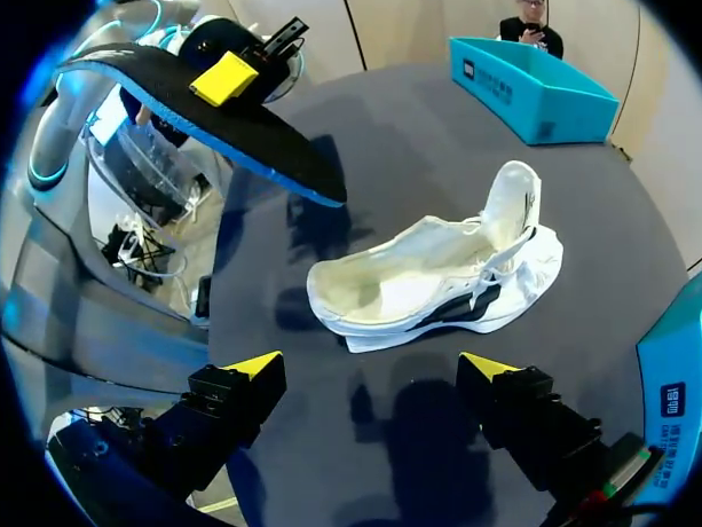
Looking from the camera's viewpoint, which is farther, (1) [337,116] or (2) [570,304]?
(1) [337,116]

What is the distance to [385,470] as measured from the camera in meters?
0.197

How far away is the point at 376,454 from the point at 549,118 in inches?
23.32

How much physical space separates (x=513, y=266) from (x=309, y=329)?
0.806ft

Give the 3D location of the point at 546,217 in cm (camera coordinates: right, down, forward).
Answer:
(28.9, -7.3, 26.7)

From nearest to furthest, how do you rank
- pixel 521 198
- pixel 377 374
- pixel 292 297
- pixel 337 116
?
pixel 521 198, pixel 377 374, pixel 292 297, pixel 337 116

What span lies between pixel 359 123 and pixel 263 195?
10.29 inches

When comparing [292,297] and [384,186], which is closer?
[292,297]

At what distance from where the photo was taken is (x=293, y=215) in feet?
1.297

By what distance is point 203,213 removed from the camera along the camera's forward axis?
1878 mm

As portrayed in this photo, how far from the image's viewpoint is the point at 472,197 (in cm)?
31.6

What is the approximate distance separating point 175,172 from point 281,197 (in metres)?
2.169

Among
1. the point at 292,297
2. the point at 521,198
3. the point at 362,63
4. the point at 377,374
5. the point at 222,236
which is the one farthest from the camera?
the point at 362,63

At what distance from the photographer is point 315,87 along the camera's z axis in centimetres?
67.5

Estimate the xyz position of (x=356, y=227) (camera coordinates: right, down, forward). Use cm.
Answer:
(0.8, -5.2, 34.8)

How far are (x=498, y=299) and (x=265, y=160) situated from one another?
8.85 inches

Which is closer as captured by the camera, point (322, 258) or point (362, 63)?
point (322, 258)

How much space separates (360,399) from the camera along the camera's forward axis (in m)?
0.245

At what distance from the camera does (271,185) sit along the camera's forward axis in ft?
1.495

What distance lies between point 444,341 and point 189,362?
66.2cm

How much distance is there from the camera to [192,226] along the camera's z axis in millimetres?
1855

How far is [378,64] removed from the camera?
116.8 centimetres

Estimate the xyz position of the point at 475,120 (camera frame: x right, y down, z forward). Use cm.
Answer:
(25.6, -30.6, 39.4)
